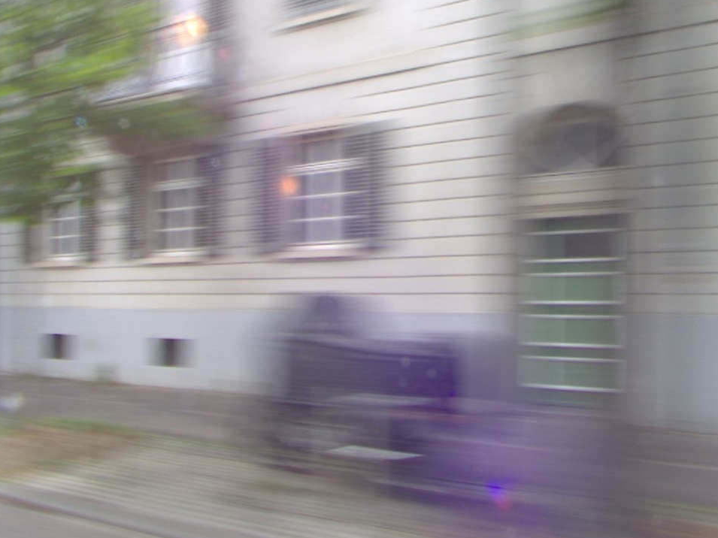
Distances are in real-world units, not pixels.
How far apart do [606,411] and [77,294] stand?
11707mm

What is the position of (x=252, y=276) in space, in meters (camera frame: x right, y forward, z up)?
(-1.62, 11.41, -0.10)

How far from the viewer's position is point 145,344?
1267 centimetres

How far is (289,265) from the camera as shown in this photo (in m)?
11.0

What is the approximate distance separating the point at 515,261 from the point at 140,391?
6.32m

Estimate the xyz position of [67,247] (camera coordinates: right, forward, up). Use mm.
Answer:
(-6552, 16858, 464)

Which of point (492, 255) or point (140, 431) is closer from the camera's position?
point (140, 431)

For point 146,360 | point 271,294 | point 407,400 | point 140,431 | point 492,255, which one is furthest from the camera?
point 146,360

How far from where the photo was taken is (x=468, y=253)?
9.37 metres

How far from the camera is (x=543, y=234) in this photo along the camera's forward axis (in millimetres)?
9495

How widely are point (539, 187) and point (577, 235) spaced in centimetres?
76

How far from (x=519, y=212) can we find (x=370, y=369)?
484cm

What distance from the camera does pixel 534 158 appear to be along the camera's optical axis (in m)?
9.63

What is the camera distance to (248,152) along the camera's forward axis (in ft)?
38.0

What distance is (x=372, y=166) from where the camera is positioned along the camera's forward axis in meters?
10.2

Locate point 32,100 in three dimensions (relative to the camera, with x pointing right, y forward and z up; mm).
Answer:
(-2979, 6906, 1479)

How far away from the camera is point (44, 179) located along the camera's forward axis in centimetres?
795

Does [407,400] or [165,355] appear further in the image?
[165,355]

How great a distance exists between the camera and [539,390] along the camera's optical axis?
9434 millimetres

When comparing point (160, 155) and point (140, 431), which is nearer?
point (140, 431)

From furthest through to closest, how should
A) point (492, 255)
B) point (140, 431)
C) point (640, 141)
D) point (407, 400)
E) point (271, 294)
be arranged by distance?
point (271, 294)
point (492, 255)
point (140, 431)
point (407, 400)
point (640, 141)

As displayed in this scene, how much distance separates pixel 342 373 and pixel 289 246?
5771 millimetres

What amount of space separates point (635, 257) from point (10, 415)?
24.3 feet
